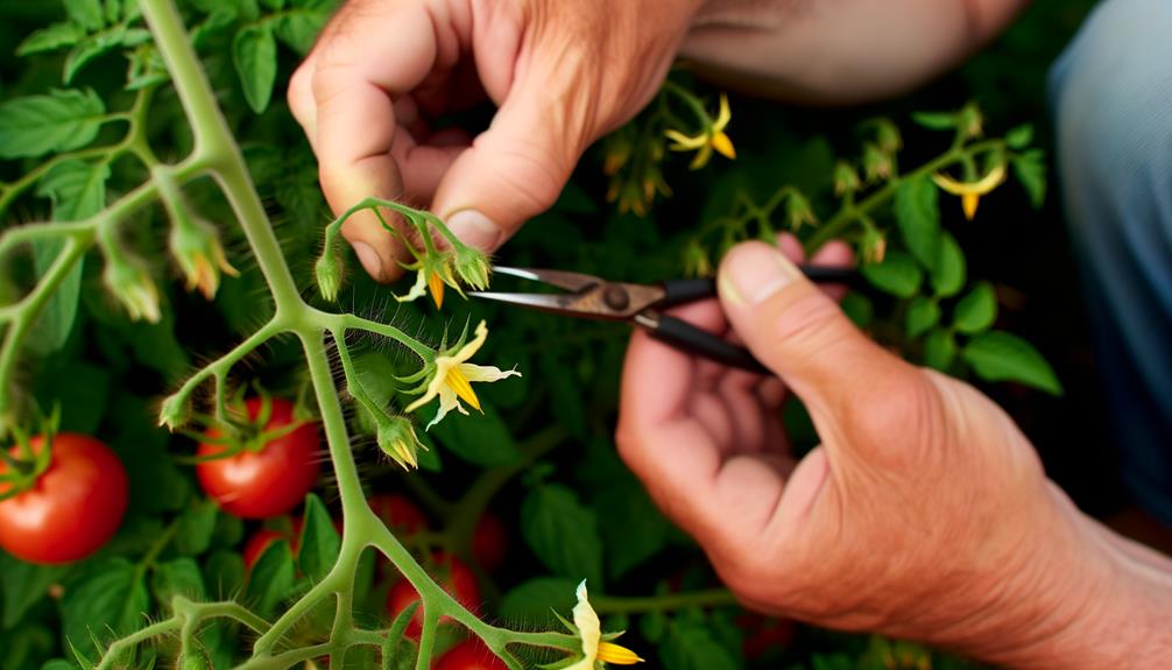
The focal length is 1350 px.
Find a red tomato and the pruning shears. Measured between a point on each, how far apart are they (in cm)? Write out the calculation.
Red tomato: pixel (262, 467), depth ≈ 53.0 cm
Pruning shears: pixel (644, 307), depth ≈ 56.9 cm
Offset across the image ≈ 16.5 cm
Depth offset = 56.9 − 53.0 = 3.9 cm
Straight-line distance = √(offset across the image² + depth offset²) = √(16.5² + 3.9²) = 17.0 cm
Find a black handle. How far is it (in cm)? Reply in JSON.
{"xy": [710, 286], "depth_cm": 58.7}
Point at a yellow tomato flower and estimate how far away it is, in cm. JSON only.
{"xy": [459, 379], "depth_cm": 39.9}
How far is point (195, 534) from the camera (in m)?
0.550
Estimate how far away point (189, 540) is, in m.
0.549
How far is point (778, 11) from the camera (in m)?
0.661
